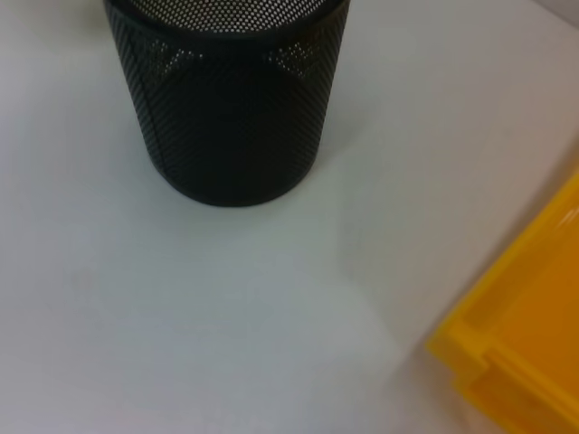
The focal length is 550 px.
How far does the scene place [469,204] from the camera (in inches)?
9.84

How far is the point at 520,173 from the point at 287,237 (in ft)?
0.383

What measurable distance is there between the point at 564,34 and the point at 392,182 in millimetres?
143

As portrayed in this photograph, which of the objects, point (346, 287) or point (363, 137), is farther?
point (363, 137)

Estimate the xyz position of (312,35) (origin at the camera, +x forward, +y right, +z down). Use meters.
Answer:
(0.158, 0.005, -0.052)

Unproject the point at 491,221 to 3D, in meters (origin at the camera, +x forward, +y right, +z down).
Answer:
(0.247, 0.088, 0.001)

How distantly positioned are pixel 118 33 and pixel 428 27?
0.617ft

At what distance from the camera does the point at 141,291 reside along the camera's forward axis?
0.218m

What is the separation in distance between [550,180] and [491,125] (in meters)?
0.038

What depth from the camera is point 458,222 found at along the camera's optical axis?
0.805 feet

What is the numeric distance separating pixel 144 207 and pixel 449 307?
135 millimetres

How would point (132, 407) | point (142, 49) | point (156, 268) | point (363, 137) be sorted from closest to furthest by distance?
point (142, 49) < point (132, 407) < point (156, 268) < point (363, 137)

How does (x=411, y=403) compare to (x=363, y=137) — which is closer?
(x=411, y=403)

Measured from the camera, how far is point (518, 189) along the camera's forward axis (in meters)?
0.256

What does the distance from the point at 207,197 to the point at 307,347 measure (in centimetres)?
7.4

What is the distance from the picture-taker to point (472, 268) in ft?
0.775

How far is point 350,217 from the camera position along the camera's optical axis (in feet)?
0.792

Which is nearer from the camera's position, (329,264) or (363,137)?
(329,264)

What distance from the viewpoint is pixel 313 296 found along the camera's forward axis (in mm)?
224

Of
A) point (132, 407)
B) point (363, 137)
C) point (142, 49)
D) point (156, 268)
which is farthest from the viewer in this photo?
point (363, 137)

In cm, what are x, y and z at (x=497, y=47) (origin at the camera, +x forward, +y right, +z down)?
(29.5, 10.8, -9.1)

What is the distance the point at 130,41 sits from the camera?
16.0cm

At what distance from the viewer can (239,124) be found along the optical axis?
0.182 metres
